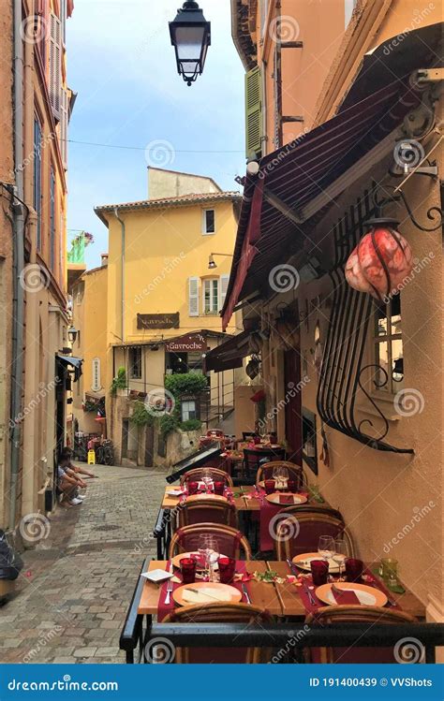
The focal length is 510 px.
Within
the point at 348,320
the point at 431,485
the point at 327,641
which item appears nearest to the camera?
the point at 327,641

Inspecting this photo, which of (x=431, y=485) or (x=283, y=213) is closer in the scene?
(x=431, y=485)

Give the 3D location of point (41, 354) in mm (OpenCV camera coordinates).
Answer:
(-3533, 73, 10031)

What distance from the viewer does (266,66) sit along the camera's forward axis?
1146 centimetres

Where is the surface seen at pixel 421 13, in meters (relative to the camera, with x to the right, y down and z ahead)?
(1.25, -2.11, 3.21)

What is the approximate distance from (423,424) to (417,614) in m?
1.12

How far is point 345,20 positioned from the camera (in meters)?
5.32

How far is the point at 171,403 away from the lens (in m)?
22.9

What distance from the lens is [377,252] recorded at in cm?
271

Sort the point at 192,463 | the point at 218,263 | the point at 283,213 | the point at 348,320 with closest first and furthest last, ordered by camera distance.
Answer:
the point at 283,213 < the point at 348,320 < the point at 192,463 < the point at 218,263

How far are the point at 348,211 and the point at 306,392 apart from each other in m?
3.57

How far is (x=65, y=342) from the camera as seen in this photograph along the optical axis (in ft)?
54.2

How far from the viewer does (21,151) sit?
7.36 meters

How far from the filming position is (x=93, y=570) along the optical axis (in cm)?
657

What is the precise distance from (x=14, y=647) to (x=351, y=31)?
609cm

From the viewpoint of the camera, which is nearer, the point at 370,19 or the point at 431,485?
the point at 431,485

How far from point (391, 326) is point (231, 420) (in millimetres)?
18955

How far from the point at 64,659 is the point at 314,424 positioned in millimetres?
4000

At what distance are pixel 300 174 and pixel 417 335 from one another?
1.22 meters

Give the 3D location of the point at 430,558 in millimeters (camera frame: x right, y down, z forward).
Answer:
(1219, 1216, 2994)

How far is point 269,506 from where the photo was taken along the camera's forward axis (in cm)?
589

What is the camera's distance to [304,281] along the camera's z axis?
21.7 ft

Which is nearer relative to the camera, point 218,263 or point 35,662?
point 35,662
